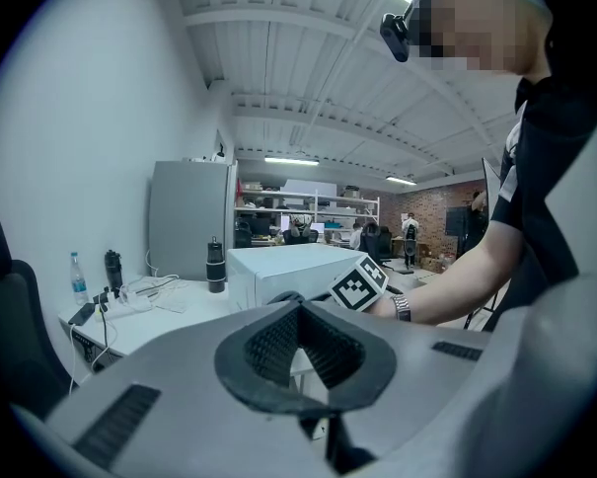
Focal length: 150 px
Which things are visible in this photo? The photo shows several people, a white box, a clear bottle, dark cylindrical containers, cables, a tall grey cabinet, shelves and a gripper.
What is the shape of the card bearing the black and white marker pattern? The patterned marker faces are square.
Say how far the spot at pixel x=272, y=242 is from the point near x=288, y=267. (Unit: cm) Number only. 264
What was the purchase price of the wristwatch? The photo cannot show that.
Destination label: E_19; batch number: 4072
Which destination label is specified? The specified destination label is E_19.
